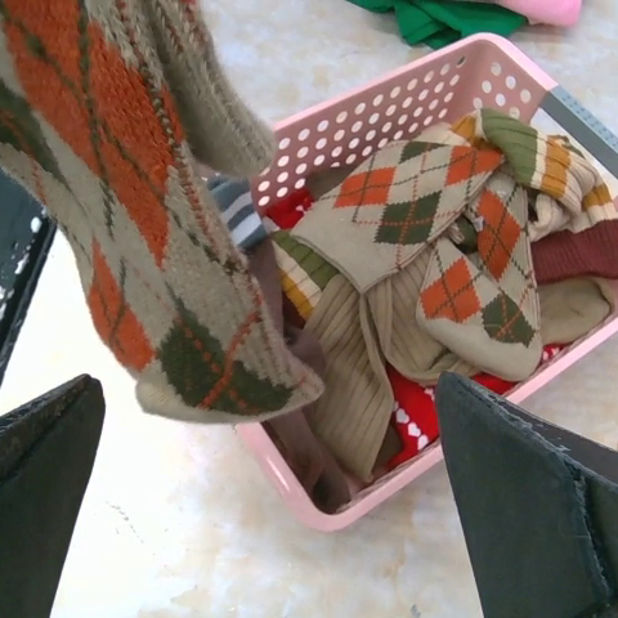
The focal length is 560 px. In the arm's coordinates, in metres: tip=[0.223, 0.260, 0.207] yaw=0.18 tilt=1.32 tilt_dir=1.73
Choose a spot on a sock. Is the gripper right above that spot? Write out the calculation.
Sock: pixel (99, 122)
Where the gripper would land: (246, 492)
Gap right in the image ≈ -0.029 m
Gap up in the image ≈ 0.010 m
Image right, in the arm's axes = (cos(yaw), sin(yaw)) = (cos(0.18), sin(0.18)) = (0.984, 0.179)
Image up, in the arm's axes = (-sin(yaw), cos(yaw)) = (-0.179, 0.984)
Move = gap right · image right + gap up · image up = -0.029 · (0.984, 0.179) + 0.010 · (-0.179, 0.984) = (-0.030, 0.005) m
New position = tip + move = (0.223, 0.260) + (-0.030, 0.005) = (0.193, 0.265) m
Distance to move = √((-0.030)² + 0.005²) = 0.030 m
Lined up (within 0.02 m)? 0.030 ≥ 0.02, so no
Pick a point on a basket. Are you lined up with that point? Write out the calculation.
Basket: pixel (478, 74)
Where the gripper would land: (246, 492)
Gap right in the image ≈ 0.157 m
Gap up in the image ≈ 0.279 m
Image right, in the arm's axes = (cos(yaw), sin(yaw)) = (cos(0.18), sin(0.18)) = (0.984, 0.179)
Image up, in the arm's axes = (-sin(yaw), cos(yaw)) = (-0.179, 0.984)
Move = gap right · image right + gap up · image up = 0.157 · (0.984, 0.179) + 0.279 · (-0.179, 0.984) = (0.105, 0.303) m
New position = tip + move = (0.223, 0.260) + (0.105, 0.303) = (0.328, 0.563) m
Distance to move = √(0.105² + 0.303²) = 0.321 m
Lined up (within 0.02 m)? 0.321 ≥ 0.02, so no
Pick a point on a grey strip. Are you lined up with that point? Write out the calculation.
Grey strip: pixel (561, 106)
Where the gripper would land: (246, 492)
Gap right in the image ≈ 0.195 m
Gap up in the image ≈ 0.229 m
Image right, in the arm's axes = (cos(yaw), sin(yaw)) = (cos(0.18), sin(0.18)) = (0.984, 0.179)
Image up, in the arm's axes = (-sin(yaw), cos(yaw)) = (-0.179, 0.984)
Move = gap right · image right + gap up · image up = 0.195 · (0.984, 0.179) + 0.229 · (-0.179, 0.984) = (0.151, 0.260) m
New position = tip + move = (0.223, 0.260) + (0.151, 0.260) = (0.374, 0.520) m
Distance to move = √(0.151² + 0.260²) = 0.301 m
Lined up (within 0.02 m)? 0.301 ≥ 0.02, so no
